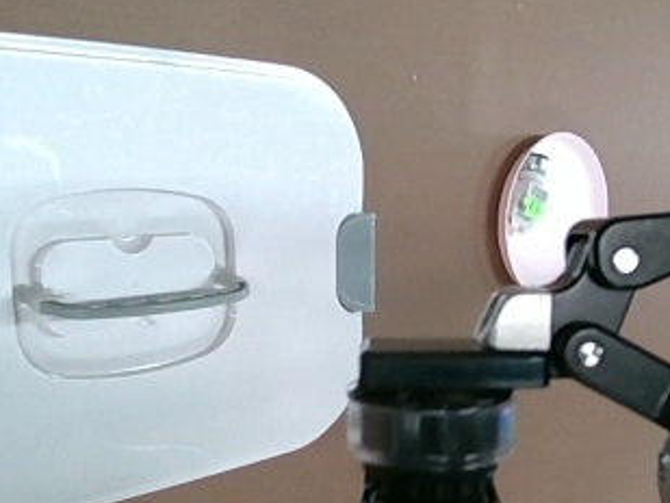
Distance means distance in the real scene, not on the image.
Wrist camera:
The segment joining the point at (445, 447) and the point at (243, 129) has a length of 352mm.
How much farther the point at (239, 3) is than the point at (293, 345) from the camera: 134mm.
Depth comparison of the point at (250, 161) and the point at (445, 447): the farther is the point at (250, 161).
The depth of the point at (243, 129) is 490mm.
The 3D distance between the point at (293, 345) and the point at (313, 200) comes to 90mm.
